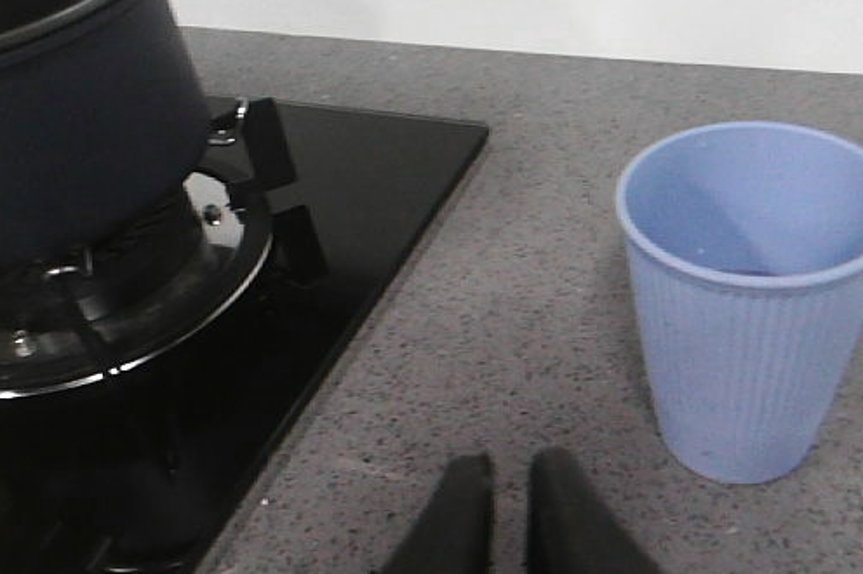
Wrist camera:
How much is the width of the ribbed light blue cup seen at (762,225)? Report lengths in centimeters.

7.4 centimeters

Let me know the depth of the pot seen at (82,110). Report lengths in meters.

0.314 meters

